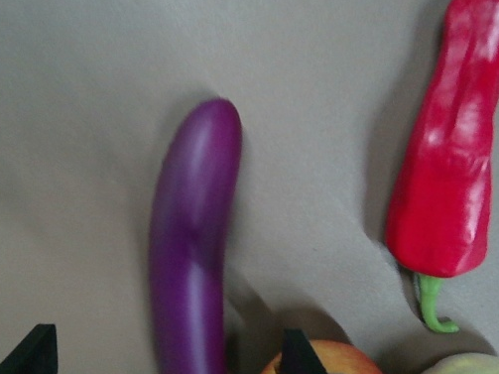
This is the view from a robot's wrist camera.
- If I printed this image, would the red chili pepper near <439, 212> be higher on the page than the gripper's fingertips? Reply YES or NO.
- YES
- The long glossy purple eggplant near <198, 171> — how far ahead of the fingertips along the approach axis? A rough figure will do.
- About 2 centimetres
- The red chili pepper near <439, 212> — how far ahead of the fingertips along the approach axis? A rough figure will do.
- About 2 centimetres
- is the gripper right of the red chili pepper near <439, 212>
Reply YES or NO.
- NO
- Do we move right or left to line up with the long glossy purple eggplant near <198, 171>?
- Right
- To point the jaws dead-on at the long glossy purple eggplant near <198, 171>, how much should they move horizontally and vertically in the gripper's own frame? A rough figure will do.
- 1 centimetre to the right / 8 centimetres up
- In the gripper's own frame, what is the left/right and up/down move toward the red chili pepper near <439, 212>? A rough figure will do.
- 13 centimetres right, 6 centimetres up
